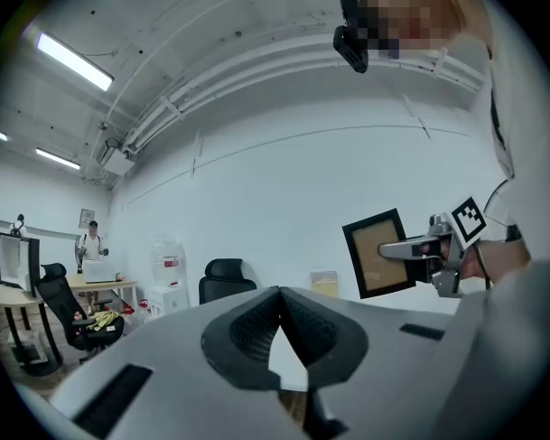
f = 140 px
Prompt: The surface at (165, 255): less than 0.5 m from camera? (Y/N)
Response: N.

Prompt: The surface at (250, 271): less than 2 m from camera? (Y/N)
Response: Y.

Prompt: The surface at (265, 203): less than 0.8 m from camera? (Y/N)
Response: N.

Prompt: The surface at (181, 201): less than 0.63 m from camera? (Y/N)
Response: N.

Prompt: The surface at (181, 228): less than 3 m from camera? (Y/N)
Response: Y.

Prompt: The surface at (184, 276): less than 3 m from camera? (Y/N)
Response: Y.

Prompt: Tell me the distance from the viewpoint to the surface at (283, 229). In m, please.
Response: 1.003 m.

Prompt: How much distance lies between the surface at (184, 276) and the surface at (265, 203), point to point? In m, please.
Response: 1.164 m.

